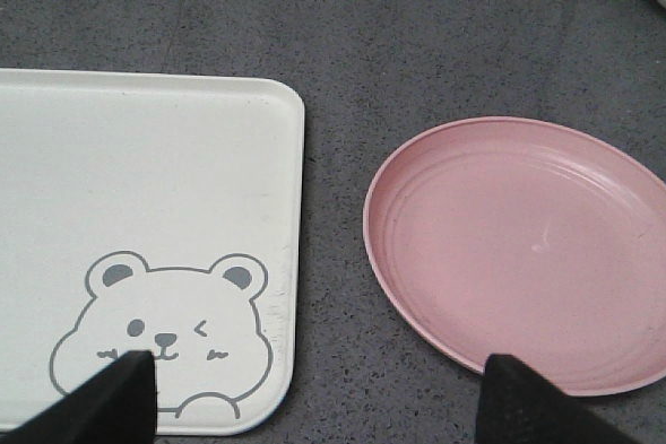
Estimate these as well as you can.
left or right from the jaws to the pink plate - Right
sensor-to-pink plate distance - 35.1 centimeters
